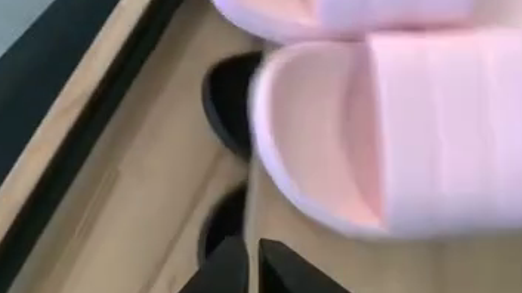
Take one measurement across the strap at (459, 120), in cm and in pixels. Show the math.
Physical span ≈ 9.5 cm
Edges: (455, 33), (465, 231)
Apparent span = √((465 − 455)² + (231 − 33)²) = 198 px
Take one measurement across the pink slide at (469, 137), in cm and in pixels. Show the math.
Physical span ≈ 9.6 cm
Edges: (465, 31), (473, 230)
Apparent span = √((473 − 465)² + (230 − 31)²) = 199 px
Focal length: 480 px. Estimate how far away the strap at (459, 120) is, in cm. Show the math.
Depth = focal length × physical span / apparent span = 480 × 9.5 / 198 = 23.0 cm
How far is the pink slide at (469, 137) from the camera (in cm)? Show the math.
Depth = focal length × physical span / apparent span = 480 × 9.6 / 199 = 23.2 cm
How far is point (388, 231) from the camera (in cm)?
22.8
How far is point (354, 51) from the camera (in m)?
0.242
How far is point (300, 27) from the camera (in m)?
0.249
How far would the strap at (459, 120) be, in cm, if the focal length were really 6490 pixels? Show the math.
Depth = focal length × physical span / apparent span = 6490 × 9.5 / 198 = 311.4 cm
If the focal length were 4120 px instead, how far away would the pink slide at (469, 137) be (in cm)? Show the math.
Depth = focal length × physical span / apparent span = 4120 × 9.6 / 199 = 198.8 cm
